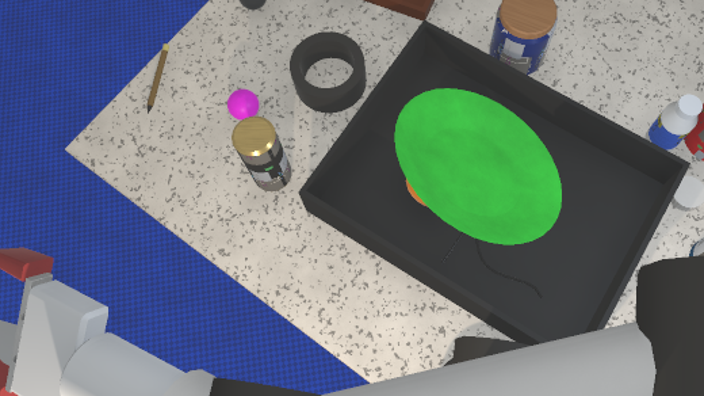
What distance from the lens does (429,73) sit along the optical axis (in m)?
0.986

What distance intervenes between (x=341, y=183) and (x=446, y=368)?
56.7 centimetres

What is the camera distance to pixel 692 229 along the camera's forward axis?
0.885m

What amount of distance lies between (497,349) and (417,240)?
278 millimetres

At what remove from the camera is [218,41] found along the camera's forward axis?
1033mm

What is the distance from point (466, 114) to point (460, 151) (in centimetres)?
6.2

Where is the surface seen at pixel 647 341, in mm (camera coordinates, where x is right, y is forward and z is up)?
(143, 322, -69)

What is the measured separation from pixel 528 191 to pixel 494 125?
0.347ft

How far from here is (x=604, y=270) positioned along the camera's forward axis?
34.40 inches

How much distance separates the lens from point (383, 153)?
3.119ft

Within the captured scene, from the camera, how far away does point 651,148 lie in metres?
0.849

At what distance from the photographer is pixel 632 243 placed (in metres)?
0.876

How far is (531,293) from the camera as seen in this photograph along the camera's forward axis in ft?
2.860

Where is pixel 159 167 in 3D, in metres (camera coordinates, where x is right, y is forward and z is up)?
(-0.266, 0.972, 0.043)

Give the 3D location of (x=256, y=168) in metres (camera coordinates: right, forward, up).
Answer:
(-0.118, 0.864, 0.037)

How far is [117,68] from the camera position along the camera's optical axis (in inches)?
74.56

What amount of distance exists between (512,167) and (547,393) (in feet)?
1.927
